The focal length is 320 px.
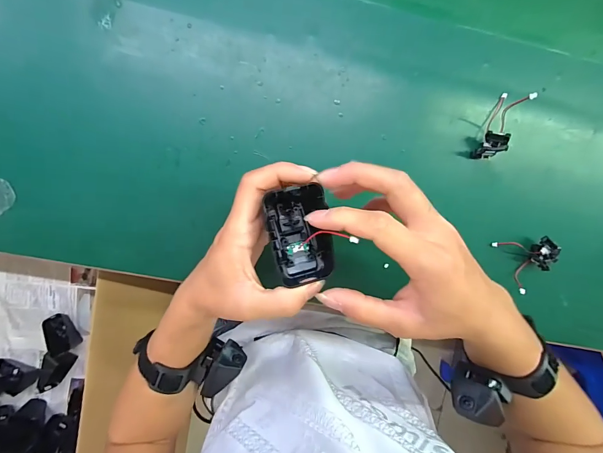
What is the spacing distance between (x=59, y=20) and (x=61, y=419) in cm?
66.6

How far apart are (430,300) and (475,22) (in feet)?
4.42

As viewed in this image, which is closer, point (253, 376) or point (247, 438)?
point (247, 438)

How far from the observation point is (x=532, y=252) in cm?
34.7

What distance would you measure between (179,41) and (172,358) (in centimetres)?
28.8

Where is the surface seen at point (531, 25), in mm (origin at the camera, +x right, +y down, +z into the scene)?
(757, -663, 1069)

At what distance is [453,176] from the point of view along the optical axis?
1.110 ft

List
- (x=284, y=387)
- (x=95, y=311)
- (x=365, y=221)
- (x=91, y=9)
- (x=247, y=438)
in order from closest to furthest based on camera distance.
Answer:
(x=365, y=221) → (x=91, y=9) → (x=247, y=438) → (x=284, y=387) → (x=95, y=311)

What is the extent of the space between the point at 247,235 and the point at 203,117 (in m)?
0.14

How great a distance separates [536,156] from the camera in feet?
1.12

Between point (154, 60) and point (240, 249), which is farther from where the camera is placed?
point (154, 60)

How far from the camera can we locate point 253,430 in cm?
32.7

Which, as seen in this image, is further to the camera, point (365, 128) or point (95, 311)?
point (95, 311)

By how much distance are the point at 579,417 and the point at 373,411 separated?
7.09 inches

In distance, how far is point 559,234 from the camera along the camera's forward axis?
358mm

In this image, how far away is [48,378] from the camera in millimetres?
556

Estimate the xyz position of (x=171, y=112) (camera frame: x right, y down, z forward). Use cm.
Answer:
(-12.2, -10.6, 29.4)

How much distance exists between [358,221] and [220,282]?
10.9 cm

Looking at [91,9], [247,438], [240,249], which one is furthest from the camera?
[247,438]

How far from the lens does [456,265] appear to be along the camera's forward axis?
0.650ft

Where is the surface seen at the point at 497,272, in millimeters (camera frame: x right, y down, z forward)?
(217, 51, 359)

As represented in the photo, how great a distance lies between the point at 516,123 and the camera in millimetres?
333

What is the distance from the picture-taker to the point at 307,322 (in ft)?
1.37
